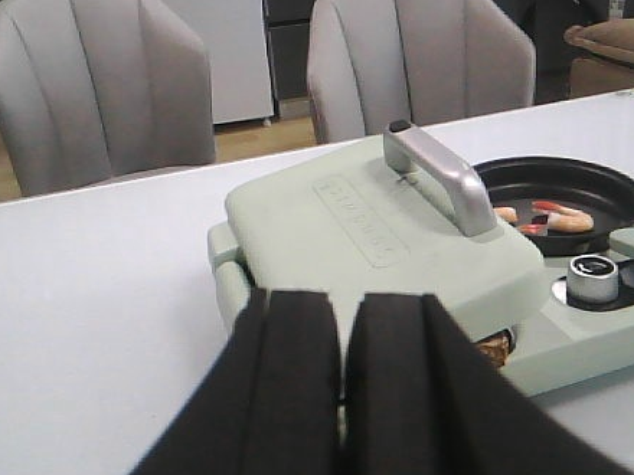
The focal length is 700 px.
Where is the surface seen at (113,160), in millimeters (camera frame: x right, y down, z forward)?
(-505, -193, 1778)

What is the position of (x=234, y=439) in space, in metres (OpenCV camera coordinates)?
(-0.009, 0.021, 0.077)

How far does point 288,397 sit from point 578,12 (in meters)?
2.36

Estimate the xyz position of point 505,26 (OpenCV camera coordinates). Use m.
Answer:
(0.383, -0.429, 1.394)

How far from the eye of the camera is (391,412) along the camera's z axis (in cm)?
8.8

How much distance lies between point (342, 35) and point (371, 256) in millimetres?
1034

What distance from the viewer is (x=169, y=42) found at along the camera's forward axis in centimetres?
167.3

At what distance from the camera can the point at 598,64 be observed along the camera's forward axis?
1843 mm

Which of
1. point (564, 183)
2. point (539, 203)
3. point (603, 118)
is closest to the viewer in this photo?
point (539, 203)

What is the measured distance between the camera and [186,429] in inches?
3.12

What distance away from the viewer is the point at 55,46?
1637 millimetres

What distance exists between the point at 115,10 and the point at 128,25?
45 mm

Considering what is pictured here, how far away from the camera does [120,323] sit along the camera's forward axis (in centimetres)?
62.0

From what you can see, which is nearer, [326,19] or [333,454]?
[333,454]

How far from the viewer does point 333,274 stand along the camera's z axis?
0.45 meters

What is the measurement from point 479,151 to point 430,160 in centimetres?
45.8

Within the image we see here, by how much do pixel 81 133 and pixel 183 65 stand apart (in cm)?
28.9

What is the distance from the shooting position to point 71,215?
0.83m

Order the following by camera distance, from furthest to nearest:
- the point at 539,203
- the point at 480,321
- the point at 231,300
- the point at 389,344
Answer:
the point at 539,203
the point at 231,300
the point at 480,321
the point at 389,344

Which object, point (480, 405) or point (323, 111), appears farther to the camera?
point (323, 111)

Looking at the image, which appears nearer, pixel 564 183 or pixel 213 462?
pixel 213 462

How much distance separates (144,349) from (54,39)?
127.4 cm

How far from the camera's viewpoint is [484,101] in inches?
57.13
